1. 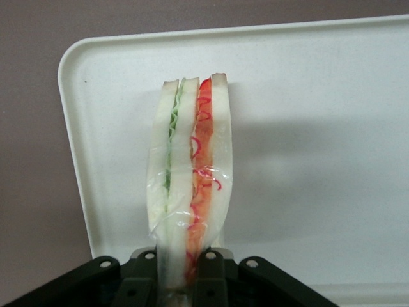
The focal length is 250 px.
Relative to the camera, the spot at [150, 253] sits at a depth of 12 cm.
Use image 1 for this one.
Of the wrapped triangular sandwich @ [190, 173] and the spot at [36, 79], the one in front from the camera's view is the wrapped triangular sandwich @ [190, 173].
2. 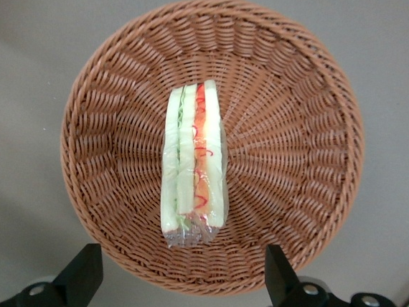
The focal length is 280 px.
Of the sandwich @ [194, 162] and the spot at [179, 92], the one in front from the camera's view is the sandwich @ [194, 162].
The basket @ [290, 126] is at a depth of 30 cm.
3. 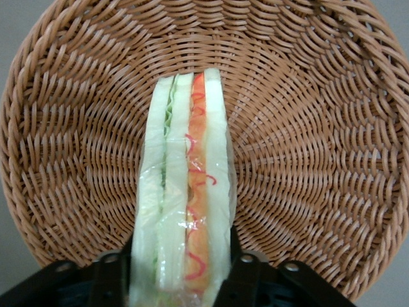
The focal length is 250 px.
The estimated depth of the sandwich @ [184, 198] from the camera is 13 cm.
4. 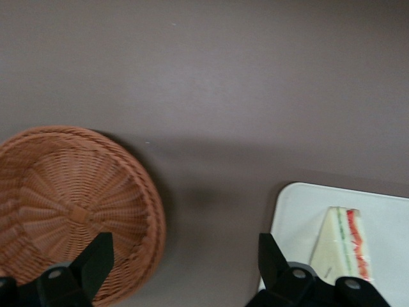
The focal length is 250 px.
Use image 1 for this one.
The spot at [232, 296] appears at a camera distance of 11 cm.
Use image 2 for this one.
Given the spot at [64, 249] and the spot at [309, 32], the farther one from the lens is the spot at [64, 249].
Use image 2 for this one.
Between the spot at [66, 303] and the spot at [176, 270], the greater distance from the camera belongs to the spot at [176, 270].
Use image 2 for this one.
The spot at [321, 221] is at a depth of 28 cm.
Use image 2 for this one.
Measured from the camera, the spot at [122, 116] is 31 cm away.
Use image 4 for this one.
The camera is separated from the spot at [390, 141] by 39 cm.
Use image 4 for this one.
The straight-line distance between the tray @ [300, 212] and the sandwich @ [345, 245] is 8 cm.
